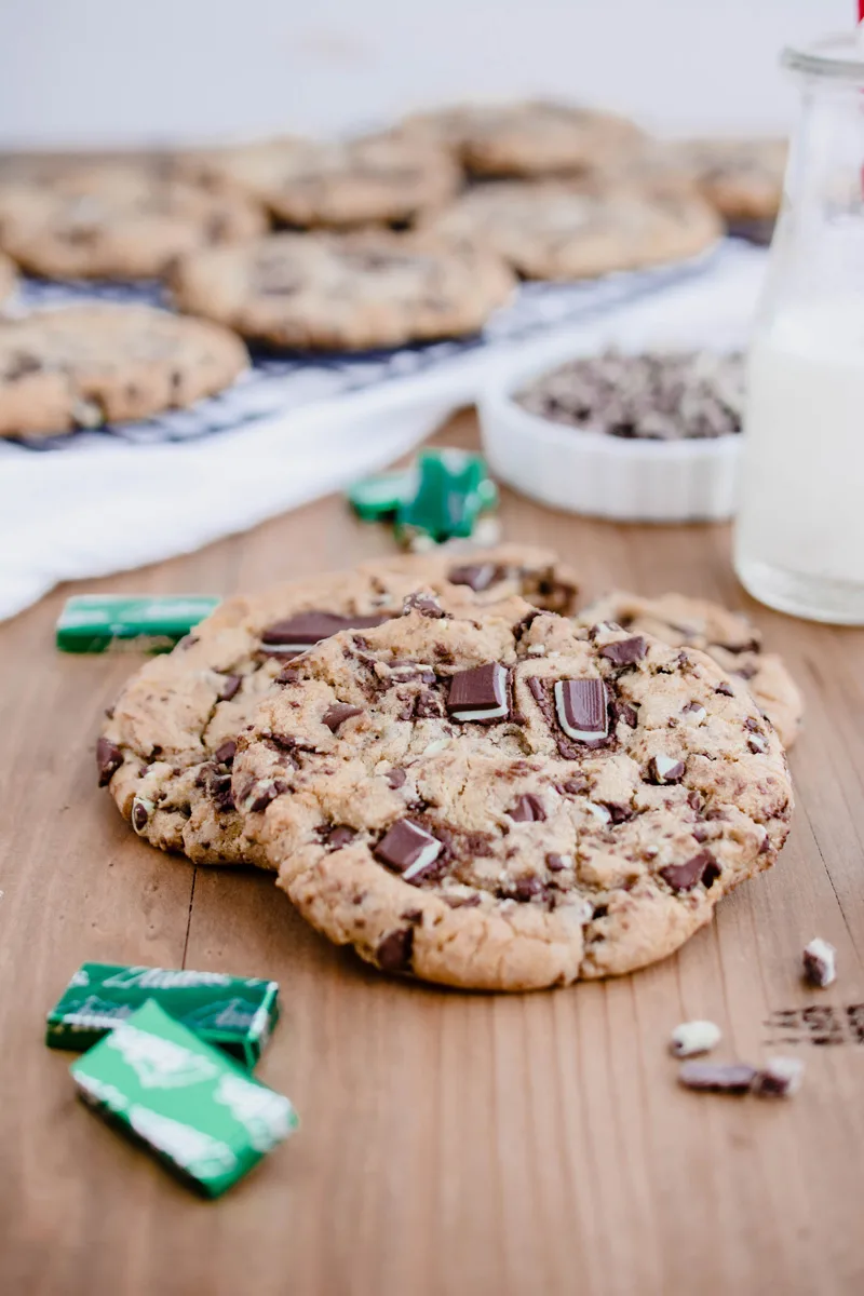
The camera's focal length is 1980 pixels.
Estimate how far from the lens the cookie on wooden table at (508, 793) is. Approximately 0.394 m.
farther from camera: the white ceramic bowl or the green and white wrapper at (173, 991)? The white ceramic bowl, I'd say.
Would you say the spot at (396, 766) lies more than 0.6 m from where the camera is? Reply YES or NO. NO.
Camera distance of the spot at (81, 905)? Close to 0.402 m.
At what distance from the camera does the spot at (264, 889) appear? Roughly 0.406 m.
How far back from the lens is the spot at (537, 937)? 0.370 m.
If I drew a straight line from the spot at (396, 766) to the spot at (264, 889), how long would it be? They're about 0.037 m apart.
